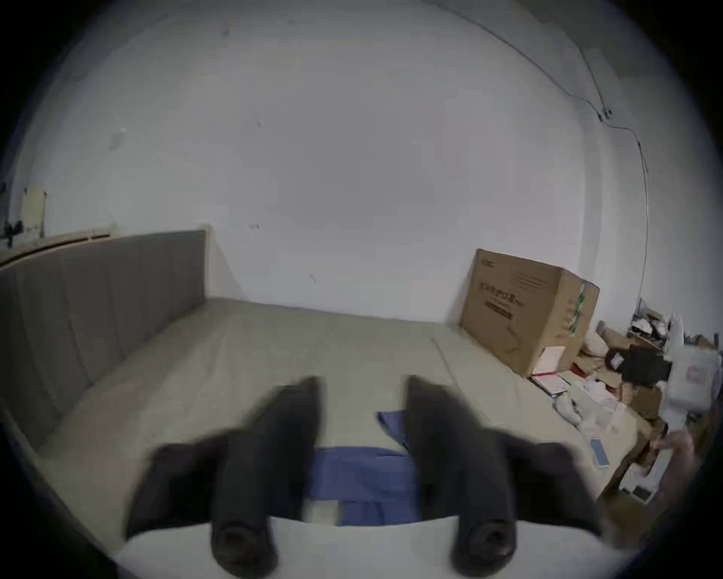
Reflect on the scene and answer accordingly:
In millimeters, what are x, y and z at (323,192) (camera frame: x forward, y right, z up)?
(964, -188, 479)

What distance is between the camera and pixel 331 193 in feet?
3.191

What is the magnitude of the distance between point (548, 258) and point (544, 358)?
1.072m

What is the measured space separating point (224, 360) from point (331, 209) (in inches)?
31.64

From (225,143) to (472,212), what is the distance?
1.428 metres

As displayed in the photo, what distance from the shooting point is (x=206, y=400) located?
1.232 ft

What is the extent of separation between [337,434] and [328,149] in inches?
44.65

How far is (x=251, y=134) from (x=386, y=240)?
91.4cm

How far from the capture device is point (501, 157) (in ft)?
3.362

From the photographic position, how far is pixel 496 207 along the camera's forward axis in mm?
1114

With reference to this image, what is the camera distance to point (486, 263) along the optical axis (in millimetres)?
1097

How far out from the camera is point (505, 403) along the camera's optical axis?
0.537 meters

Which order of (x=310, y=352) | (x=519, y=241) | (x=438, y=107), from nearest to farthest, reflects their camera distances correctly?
(x=310, y=352)
(x=438, y=107)
(x=519, y=241)

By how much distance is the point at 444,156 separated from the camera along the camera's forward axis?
990 millimetres

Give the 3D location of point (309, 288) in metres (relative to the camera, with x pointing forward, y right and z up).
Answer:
(1.080, -0.268, 0.012)

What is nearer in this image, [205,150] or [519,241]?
[205,150]

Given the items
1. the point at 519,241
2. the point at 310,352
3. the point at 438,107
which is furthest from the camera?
the point at 519,241

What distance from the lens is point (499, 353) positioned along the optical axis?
883mm

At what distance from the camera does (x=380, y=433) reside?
41.6 cm

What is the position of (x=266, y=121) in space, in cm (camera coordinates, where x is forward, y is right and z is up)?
(80.2, -48.7, 86.5)

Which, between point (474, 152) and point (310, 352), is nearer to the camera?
point (310, 352)

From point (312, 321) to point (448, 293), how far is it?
2.624 feet

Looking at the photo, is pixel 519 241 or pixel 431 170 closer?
pixel 431 170
